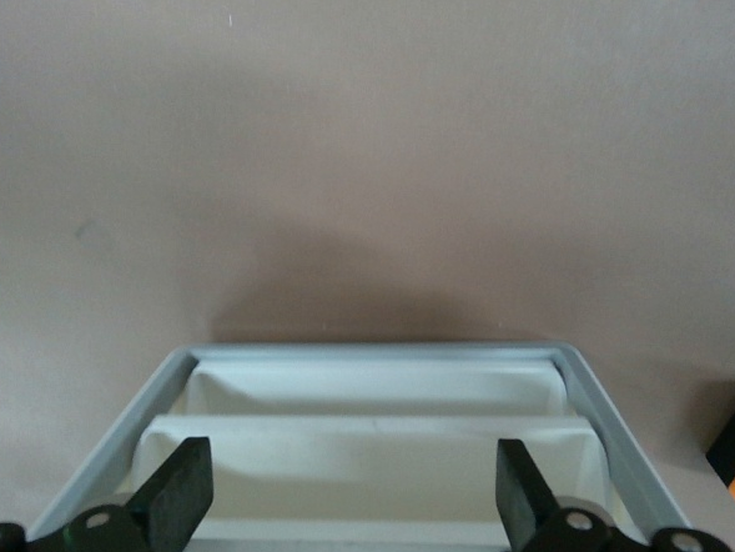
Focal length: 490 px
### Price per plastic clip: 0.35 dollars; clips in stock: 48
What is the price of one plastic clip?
0.35 dollars

### How far away from the viewer does the shallow white tray-like drawer near <369, 445> sit? Use centimeters. Roughly is fine. Answer in a sentence.
From where the picture was taken, the shallow white tray-like drawer near <369, 445> is about 27 centimetres away.

### How far does the camera sit from the point at <647, 231>? Use centimeters. Roughly is fine. Answer in a sentence.
The distance between the lens and the point at <647, 231> is 30 centimetres.

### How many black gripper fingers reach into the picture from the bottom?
Two

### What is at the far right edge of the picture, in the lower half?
It is a dark object with a bit of orange on it, only partly in view.

### If I'm looking through this camera, how far away is the point at <406, 50>? Use centimeters. Roughly is fine. Answer in a sentence.
The camera sees the point at <406, 50> at a depth of 27 centimetres.

### Please report the distance between the lens and the point at <728, 485>. Use centimeters. Roughly is fine. Answer in a sentence.
The image puts the point at <728, 485> at a depth of 33 centimetres.

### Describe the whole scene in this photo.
A white plastic item with a grey rim and tray-like sections sits against a plain brownish-beige surface. Black gripper parts reach in from the bottom, and a soft shadow falls on the surface beyond the rim. Part of a dark object with some orange shows at the right edge.

